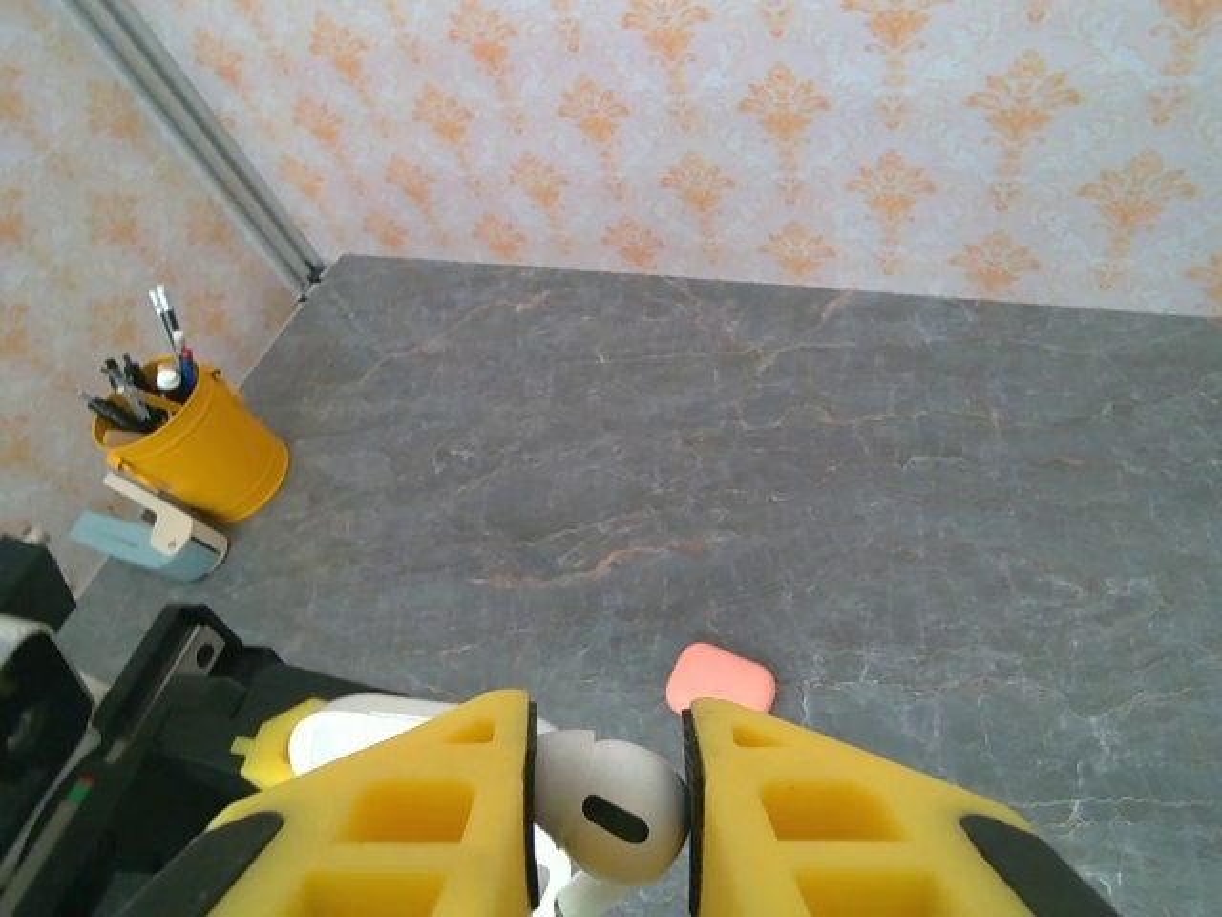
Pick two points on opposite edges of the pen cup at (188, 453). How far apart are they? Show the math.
True size ≈ 9.5 cm
Endpoints: (150, 487), (244, 405)
Apparent size = √((244 - 150)² + (487 - 405)²) = 125 px
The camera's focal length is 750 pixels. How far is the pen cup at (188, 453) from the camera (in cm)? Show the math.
Depth = focal length · true size / apparent size = 750 · 9.5 / 125 = 57.0 cm
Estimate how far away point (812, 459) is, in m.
0.518
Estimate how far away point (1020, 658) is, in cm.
41.0
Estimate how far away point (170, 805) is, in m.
0.163
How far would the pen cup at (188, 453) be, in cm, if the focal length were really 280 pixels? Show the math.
Depth = focal length · true size / apparent size = 280 · 9.5 / 125 = 21.3 cm
